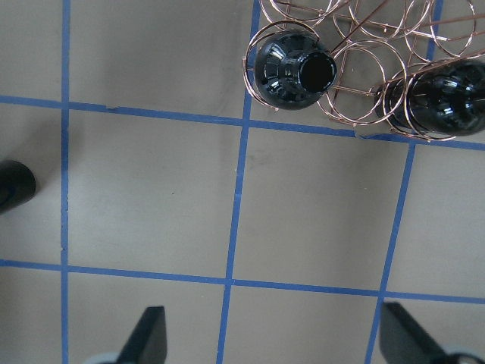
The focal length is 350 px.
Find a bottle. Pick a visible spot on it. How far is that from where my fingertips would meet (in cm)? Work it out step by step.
Where the fingertips would meet: at (269, 309), depth ~ 16.0 cm
Bottle: at (295, 68), depth ~ 23.3 cm
Ahead = object depth - fingertip depth = 23.3 - 16.0 = 7.3 cm
Right of the fingertips ~ 2.3 cm
Down from the fingertips ~ -13.3 cm
Straight-line distance = sqrt(ahead**2 + right**2 + down**2) = sqrt(7.3**2 + 2.3**2 + (-13.3)**2) = 15.3 cm
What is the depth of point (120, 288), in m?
0.534
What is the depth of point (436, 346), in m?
0.111
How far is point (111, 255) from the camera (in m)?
0.522
